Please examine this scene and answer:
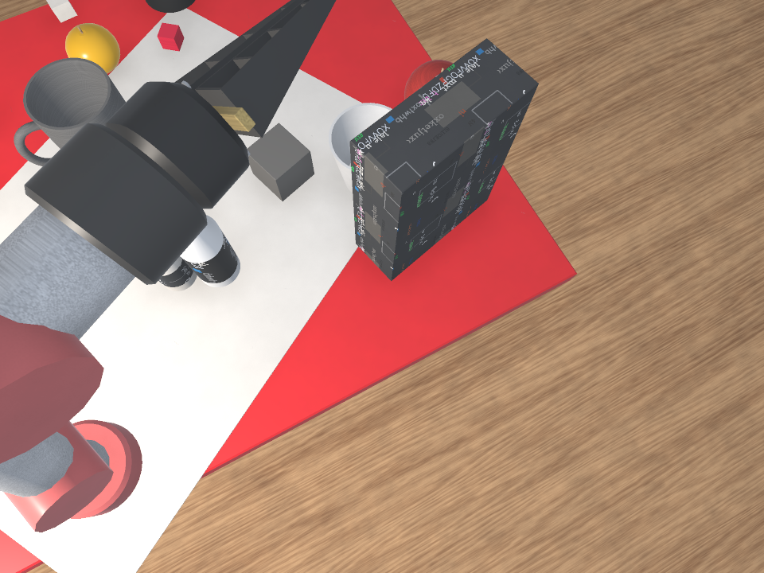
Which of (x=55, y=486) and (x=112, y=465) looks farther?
(x=112, y=465)

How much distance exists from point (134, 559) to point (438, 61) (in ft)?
2.073

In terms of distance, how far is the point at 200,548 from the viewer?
128.2cm

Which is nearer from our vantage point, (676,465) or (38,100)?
(38,100)

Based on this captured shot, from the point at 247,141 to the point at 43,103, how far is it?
0.223 metres

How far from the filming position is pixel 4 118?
0.704 meters

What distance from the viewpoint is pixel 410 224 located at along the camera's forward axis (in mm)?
522

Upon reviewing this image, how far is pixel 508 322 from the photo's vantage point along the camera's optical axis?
1.466m

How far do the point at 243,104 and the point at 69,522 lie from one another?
0.501 meters

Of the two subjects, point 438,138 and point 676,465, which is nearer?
point 438,138

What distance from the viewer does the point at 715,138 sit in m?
1.657

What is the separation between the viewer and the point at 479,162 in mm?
529

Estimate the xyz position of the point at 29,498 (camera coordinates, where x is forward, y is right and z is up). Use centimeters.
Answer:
(44.9, -28.5, -17.2)

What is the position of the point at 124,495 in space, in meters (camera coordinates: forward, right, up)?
(0.550, -0.255, -0.207)

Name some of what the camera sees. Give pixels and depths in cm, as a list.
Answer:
- cube (280, 161): 63.1 cm

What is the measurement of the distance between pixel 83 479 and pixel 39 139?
1.492ft

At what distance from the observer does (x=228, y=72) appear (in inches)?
11.43

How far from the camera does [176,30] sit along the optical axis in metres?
0.722
